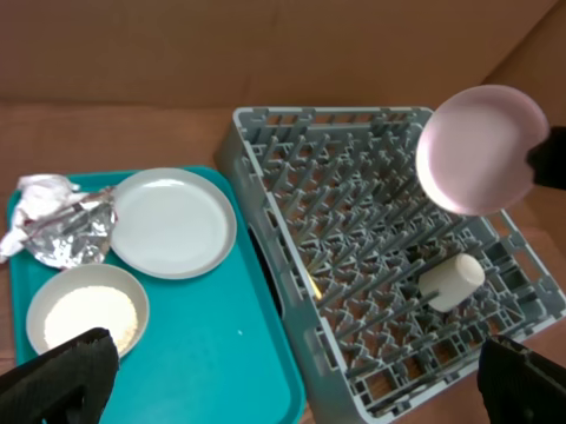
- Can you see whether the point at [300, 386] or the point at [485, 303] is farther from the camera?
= point at [485, 303]
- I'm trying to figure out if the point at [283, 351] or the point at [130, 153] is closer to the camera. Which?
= point at [283, 351]
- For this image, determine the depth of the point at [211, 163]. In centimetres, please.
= 67.4
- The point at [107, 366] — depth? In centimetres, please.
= 9.4
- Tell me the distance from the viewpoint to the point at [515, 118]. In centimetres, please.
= 50.3
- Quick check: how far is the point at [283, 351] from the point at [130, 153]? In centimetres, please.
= 38.9
